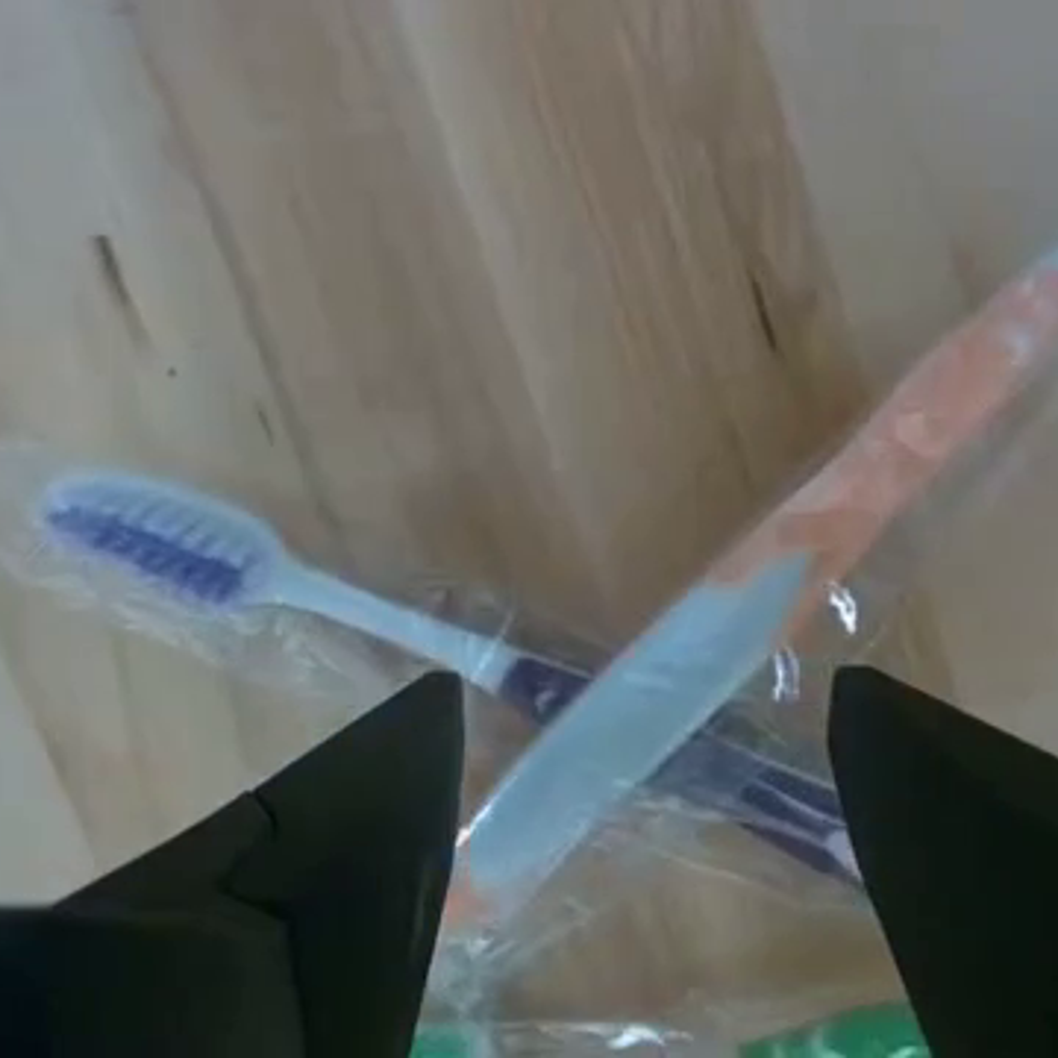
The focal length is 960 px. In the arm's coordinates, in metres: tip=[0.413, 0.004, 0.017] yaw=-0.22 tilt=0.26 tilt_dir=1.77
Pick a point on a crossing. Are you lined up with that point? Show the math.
Crossing: pixel (636, 692)
Spot straight below the gripper: (660, 675)
Error right in the image ≈ -0.002 m
Error up in the image ≈ -0.003 m
Image right, in the arm's axes = (cos(yaw), sin(yaw)) = (cos(-0.22), sin(-0.22)) = (0.976, -0.218)
Image up, in the arm's axes = (-sin(yaw), cos(yaw)) = (0.218, 0.976)
Move = error right * image right + error up * image up = -0.002 * (0.976, -0.218) + (-0.003) * (0.218, 0.976) = (-0.003, -0.002) m
Target = tip + move = (0.413, 0.004) + (-0.003, -0.002) = (0.410, 0.002) m
Length of the move = sqrt((-0.003)^2 + (-0.002)^2) = 0.004 m
Lined up (within 0.02 m)? 0.004 < 0.02, so yes
